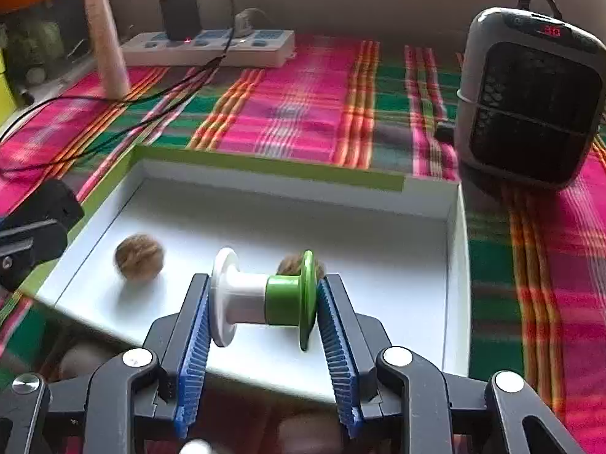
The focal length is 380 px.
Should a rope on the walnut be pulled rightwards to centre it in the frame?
Yes.
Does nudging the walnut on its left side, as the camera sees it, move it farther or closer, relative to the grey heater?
Closer.
